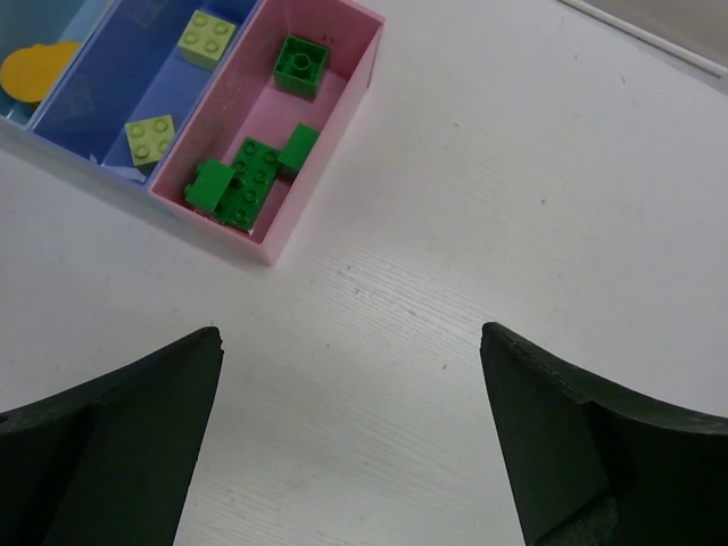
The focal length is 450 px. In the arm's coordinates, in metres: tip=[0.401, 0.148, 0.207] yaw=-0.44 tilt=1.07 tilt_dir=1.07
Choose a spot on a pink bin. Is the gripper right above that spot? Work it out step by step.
Pink bin: at (243, 105)
Where the gripper would land: (331, 350)
Offset right in the picture ≈ -0.066 m
Offset up in the picture ≈ 0.172 m
Picture right, in the arm's axes = (cos(yaw), sin(yaw)) = (cos(-0.44), sin(-0.44)) = (0.905, -0.426)
Picture up, in the arm's axes = (-sin(yaw), cos(yaw)) = (0.426, 0.905)
Move = offset right * picture right + offset up * picture up = -0.066 * (0.905, -0.426) + 0.172 * (0.426, 0.905) = (0.014, 0.184) m
Target = tip + move = (0.401, 0.148) + (0.014, 0.184) = (0.415, 0.332) m
Distance to move = sqrt(0.014^2 + 0.184^2) = 0.185 m
Lined up (within 0.02 m)? 0.185 >= 0.02, so no
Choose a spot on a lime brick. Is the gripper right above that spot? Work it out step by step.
Lime brick: at (206, 39)
Where the gripper would land: (331, 350)
Offset right in the picture ≈ -0.094 m
Offset up in the picture ≈ 0.220 m
Picture right, in the arm's axes = (cos(yaw), sin(yaw)) = (cos(-0.44), sin(-0.44)) = (0.905, -0.426)
Picture up, in the arm's axes = (-sin(yaw), cos(yaw)) = (0.426, 0.905)
Move = offset right * picture right + offset up * picture up = -0.094 * (0.905, -0.426) + 0.220 * (0.426, 0.905) = (0.009, 0.239) m
Target = tip + move = (0.401, 0.148) + (0.009, 0.239) = (0.410, 0.387) m
Distance to move = sqrt(0.009^2 + 0.239^2) = 0.239 m
Lined up (within 0.02 m)? 0.239 >= 0.02, so no
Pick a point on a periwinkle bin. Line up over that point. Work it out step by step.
Periwinkle bin: at (130, 74)
Where the gripper would land: (331, 350)
Offset right in the picture ≈ -0.141 m
Offset up in the picture ≈ 0.185 m
Picture right, in the arm's axes = (cos(yaw), sin(yaw)) = (cos(-0.44), sin(-0.44)) = (0.905, -0.426)
Picture up, in the arm's axes = (-sin(yaw), cos(yaw)) = (0.426, 0.905)
Move = offset right * picture right + offset up * picture up = -0.141 * (0.905, -0.426) + 0.185 * (0.426, 0.905) = (-0.049, 0.227) m
Target = tip + move = (0.401, 0.148) + (-0.049, 0.227) = (0.352, 0.375) m
Distance to move = sqrt((-0.049)^2 + 0.227^2) = 0.232 m
Already lined up (within 0.02 m)? 0.232 >= 0.02, so no
